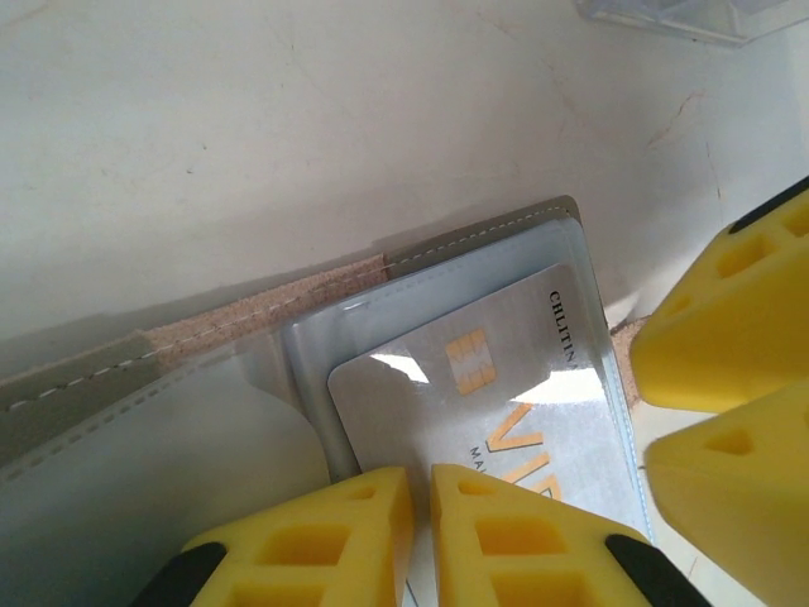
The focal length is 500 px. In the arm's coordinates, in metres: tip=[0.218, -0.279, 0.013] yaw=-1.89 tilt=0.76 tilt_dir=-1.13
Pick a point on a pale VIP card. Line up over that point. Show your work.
Pale VIP card: at (493, 391)
Spot straight below the gripper: (413, 487)
Gap right in the picture ≈ 0.012 m
Gap up in the picture ≈ 0.018 m
Picture right, in the arm's axes = (cos(yaw), sin(yaw)) = (cos(-1.89), sin(-1.89)) = (-0.314, -0.949)
Picture up, in the arm's axes = (-sin(yaw), cos(yaw)) = (0.949, -0.314)
Move = gap right × picture right + gap up × picture up = 0.012 × (-0.314, -0.949) + 0.018 × (0.949, -0.314) = (0.013, -0.017) m
Target = tip + move = (0.218, -0.279) + (0.013, -0.017) = (0.231, -0.296) m
Distance to move = √(0.013² + (-0.017)²) = 0.021 m
Lined up already (within 0.02 m)? 0.021 ≥ 0.02, so no
